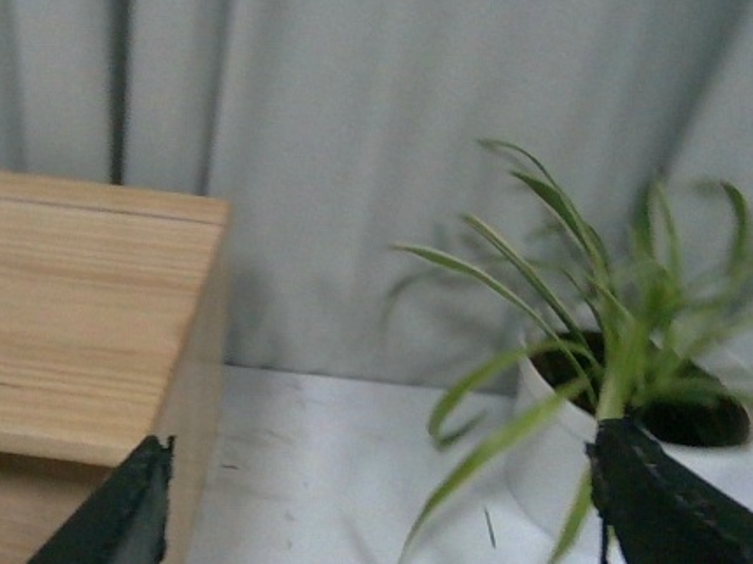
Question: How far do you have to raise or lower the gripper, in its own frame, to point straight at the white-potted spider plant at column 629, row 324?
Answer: 19.1 centimetres down

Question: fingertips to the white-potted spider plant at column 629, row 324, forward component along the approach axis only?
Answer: About 32.2 centimetres

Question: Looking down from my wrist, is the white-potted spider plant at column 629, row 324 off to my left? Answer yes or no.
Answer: No

